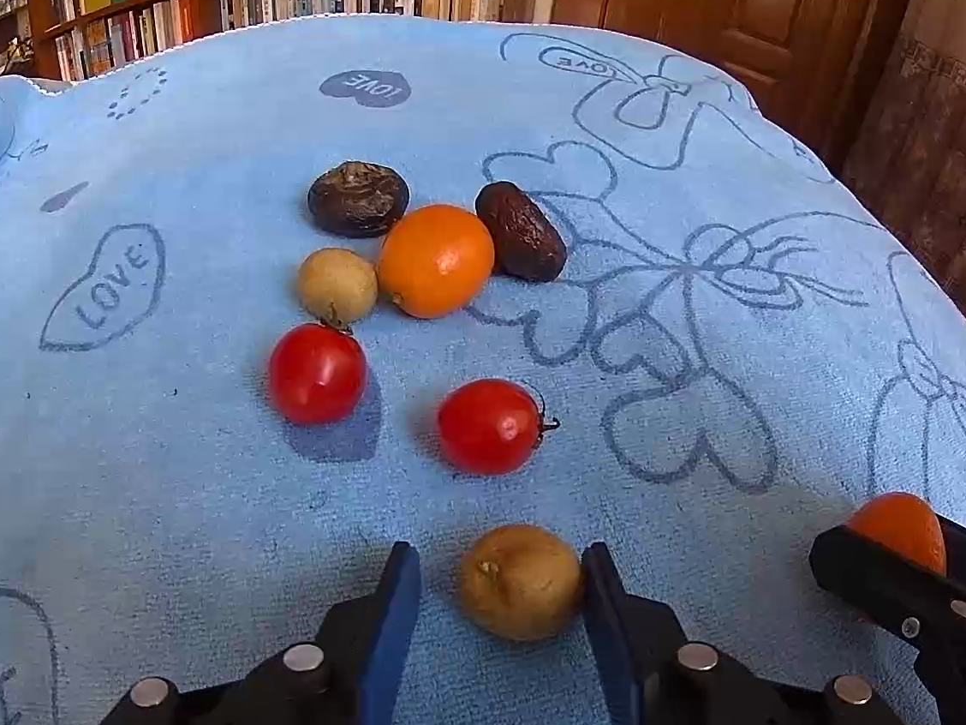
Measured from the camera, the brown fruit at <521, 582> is 11 centimeters away.
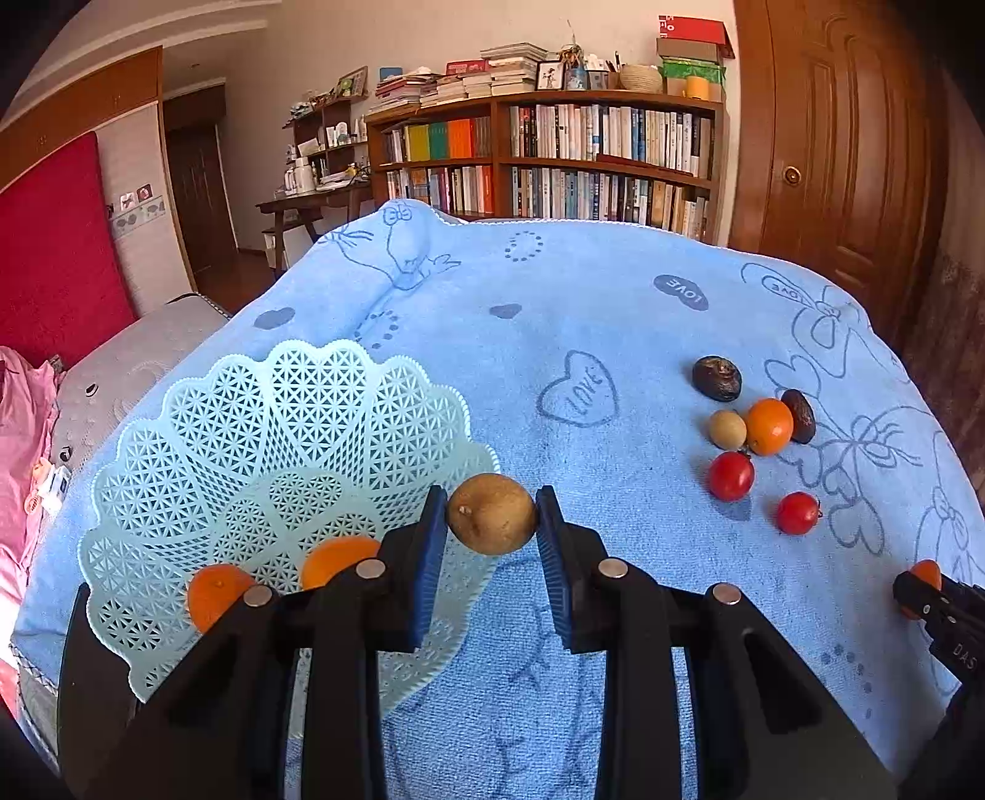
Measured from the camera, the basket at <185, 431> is 18 centimeters away.
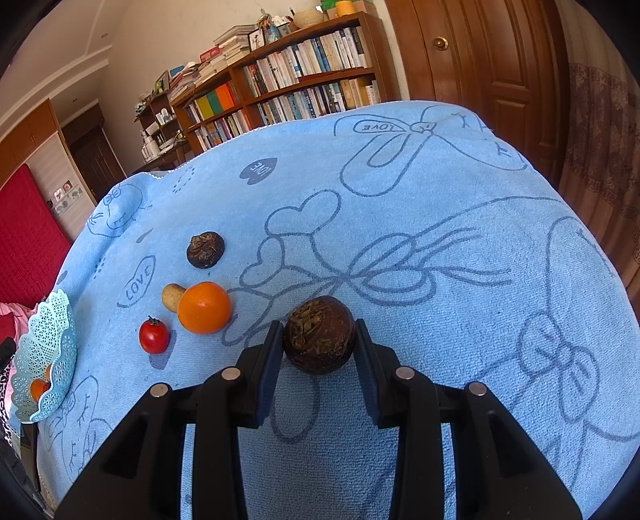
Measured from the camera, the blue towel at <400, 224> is 19 centimeters away.
